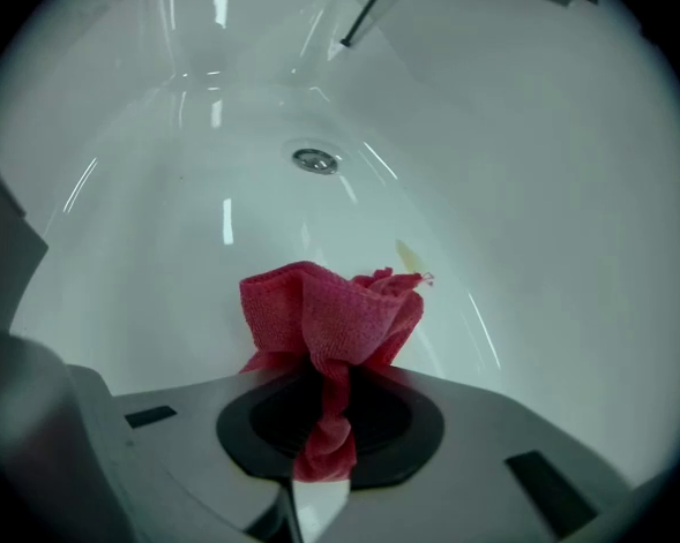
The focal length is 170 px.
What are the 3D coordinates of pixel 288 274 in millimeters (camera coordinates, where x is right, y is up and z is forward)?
(-26, -2, 84)

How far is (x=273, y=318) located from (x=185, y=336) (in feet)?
0.32

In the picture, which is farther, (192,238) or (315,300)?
(192,238)

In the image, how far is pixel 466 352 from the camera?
0.20 metres

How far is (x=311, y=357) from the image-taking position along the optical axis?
3.25 inches

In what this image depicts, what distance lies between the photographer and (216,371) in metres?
0.11

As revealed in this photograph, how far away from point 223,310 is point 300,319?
8.7 centimetres

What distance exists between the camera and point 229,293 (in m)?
0.14

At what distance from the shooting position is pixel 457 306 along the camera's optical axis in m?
0.22

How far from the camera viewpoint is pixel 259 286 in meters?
0.08

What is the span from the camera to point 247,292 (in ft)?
0.28

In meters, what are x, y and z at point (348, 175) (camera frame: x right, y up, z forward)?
(0.012, 0.145, 0.246)

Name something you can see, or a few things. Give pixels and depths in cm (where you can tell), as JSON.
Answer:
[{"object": "metal drain", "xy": [314, 160]}, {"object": "red cloth", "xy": [329, 315], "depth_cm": 8.2}]

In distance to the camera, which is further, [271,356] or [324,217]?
[324,217]

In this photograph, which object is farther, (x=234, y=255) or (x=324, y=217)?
(x=324, y=217)

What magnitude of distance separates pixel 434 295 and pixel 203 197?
30.6 centimetres

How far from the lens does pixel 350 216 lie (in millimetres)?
214

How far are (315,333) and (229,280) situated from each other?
0.344 feet
